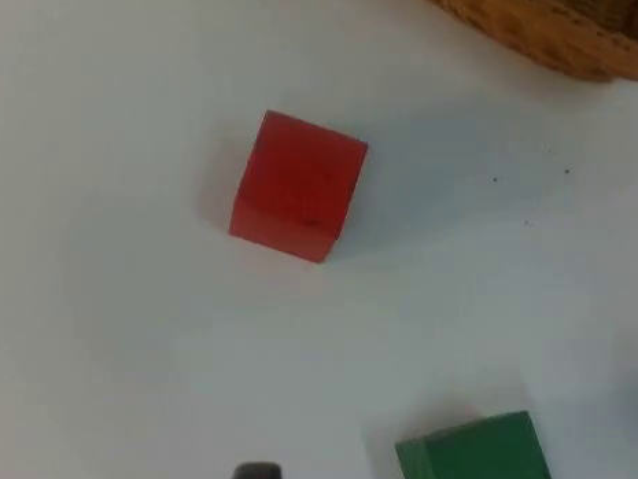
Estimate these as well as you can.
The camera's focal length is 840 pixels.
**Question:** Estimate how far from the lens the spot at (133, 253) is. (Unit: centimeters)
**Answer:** 40.8

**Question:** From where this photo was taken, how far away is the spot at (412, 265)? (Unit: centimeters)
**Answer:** 42.8

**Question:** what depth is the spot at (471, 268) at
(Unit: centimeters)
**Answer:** 43.3

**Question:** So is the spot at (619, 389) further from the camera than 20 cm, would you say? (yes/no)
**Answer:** Yes.

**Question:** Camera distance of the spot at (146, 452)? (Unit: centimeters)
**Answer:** 38.1

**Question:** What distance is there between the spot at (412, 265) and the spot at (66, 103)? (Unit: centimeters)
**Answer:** 19.2

